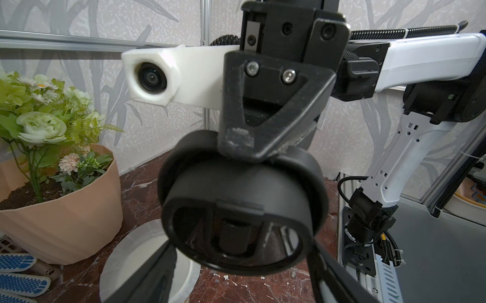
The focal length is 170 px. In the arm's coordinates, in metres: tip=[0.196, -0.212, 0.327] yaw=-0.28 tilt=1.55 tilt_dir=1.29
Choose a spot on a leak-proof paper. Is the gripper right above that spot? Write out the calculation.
Leak-proof paper: at (123, 262)
Going straight down, the gripper lands at: (242, 246)
Gap right in the image ≈ -0.142 m
Gap up in the image ≈ 0.071 m (measured parallel to the ground, though from here the point appears below the landing spot)
Image right, in the arm's axes = (cos(yaw), sin(yaw)) = (cos(-0.28), sin(-0.28)) = (0.961, -0.276)
Image up, in the arm's axes = (-sin(yaw), cos(yaw)) = (0.276, 0.961)
Move = gap right × image right + gap up × image up = -0.142 × (0.961, -0.276) + 0.071 × (0.276, 0.961) = (-0.117, 0.107) m
Target = tip + move = (0.196, -0.212) + (-0.117, 0.107) = (0.079, -0.105) m
Length of the move = √((-0.117)² + 0.107²) = 0.159 m
Lined up (within 0.02 m)? 0.159 ≥ 0.02, so no
